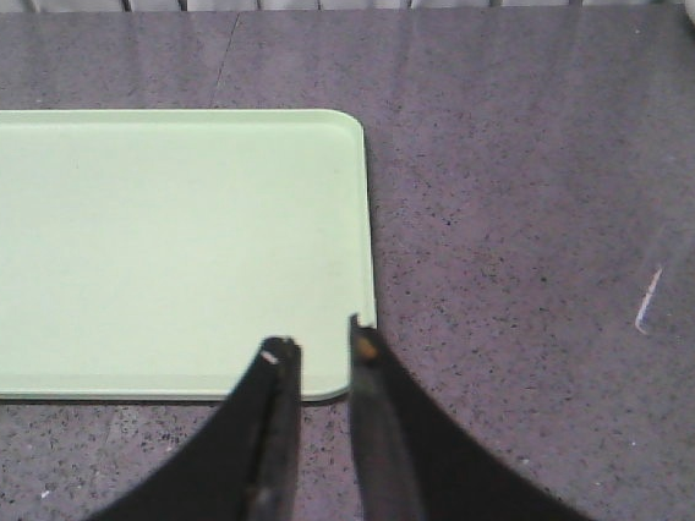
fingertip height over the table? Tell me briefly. I'd estimate 0.170m.
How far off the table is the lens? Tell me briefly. The camera is at 0.270m.
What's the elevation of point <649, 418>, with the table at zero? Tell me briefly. It's 0.000m up.
